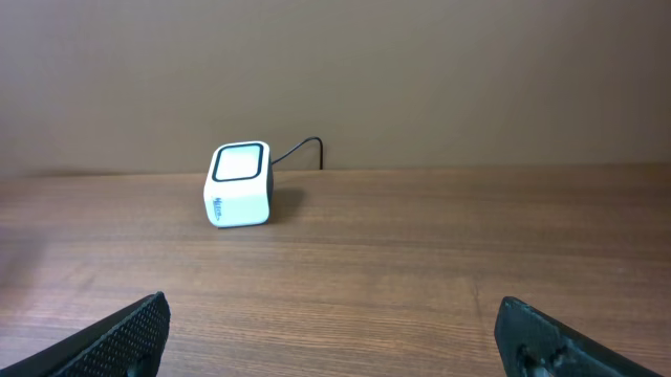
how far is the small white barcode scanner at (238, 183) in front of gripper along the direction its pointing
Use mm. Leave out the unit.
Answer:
359
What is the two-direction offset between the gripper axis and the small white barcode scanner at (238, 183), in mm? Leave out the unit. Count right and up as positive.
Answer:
(-133, -120)
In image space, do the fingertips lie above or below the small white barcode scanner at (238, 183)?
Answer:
below
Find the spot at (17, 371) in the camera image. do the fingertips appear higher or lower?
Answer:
higher
